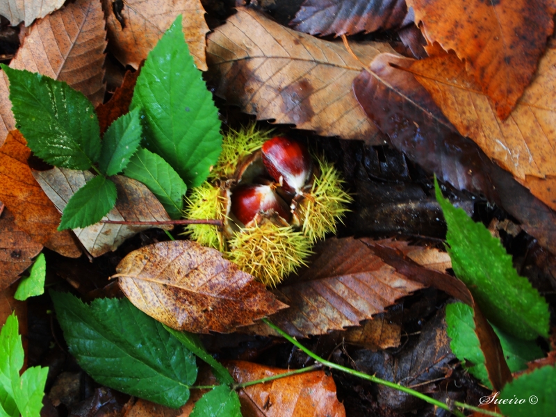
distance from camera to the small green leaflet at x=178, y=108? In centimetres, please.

27.3 cm.

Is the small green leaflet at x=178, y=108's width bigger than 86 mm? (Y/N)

N.

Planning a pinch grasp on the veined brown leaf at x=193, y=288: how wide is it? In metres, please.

0.040 m.

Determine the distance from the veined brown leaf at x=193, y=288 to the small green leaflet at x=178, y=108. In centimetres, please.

8.3 cm.

